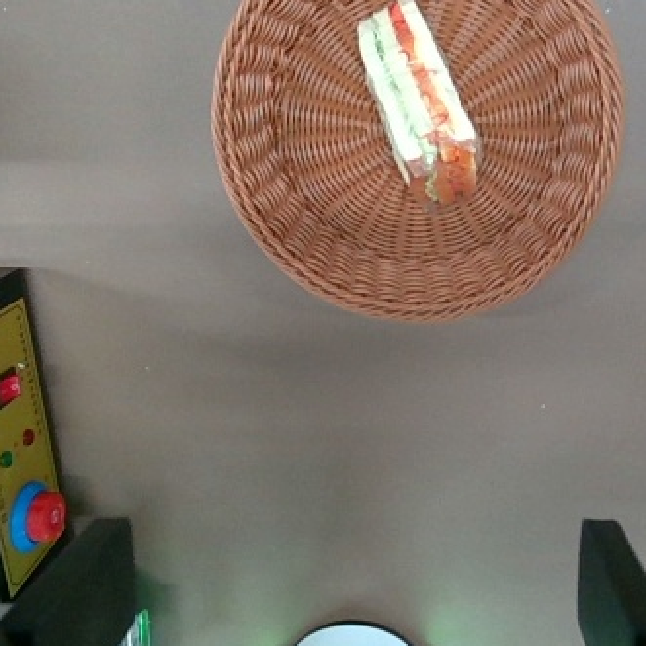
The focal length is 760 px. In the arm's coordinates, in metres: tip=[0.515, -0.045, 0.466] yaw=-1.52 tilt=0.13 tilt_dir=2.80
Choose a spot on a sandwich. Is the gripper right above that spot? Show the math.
Sandwich: at (418, 98)
Going straight down, the gripper lands at: (427, 194)
Gap right in the picture ≈ -0.002 m
Gap up in the picture ≈ 0.077 m
Picture right, in the arm's axes = (cos(yaw), sin(yaw)) = (cos(-1.52), sin(-1.52)) = (0.051, -0.999)
Picture up, in the arm's axes = (-sin(yaw), cos(yaw)) = (0.999, 0.051)
Move = gap right × picture right + gap up × picture up = -0.002 × (0.051, -0.999) + 0.077 × (0.999, 0.051) = (0.077, 0.006) m
Goal = tip + move = (0.515, -0.045) + (0.077, 0.006) = (0.592, -0.039) m
Length of the move = √(0.077² + 0.006²) = 0.077 m
Lined up (within 0.02 m)? 0.077 ≥ 0.02, so no
